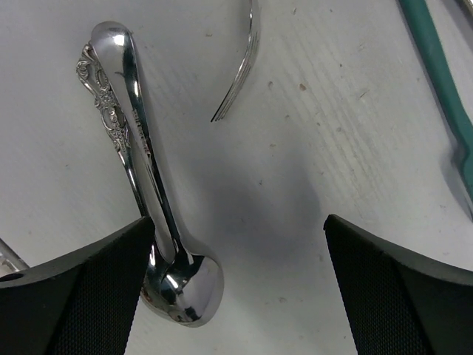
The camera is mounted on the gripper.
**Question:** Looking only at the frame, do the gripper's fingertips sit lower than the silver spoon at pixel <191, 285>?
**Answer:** No.

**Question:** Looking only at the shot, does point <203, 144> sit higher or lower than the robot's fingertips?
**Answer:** Higher.

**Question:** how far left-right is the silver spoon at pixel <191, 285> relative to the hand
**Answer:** 2.8 centimetres left.

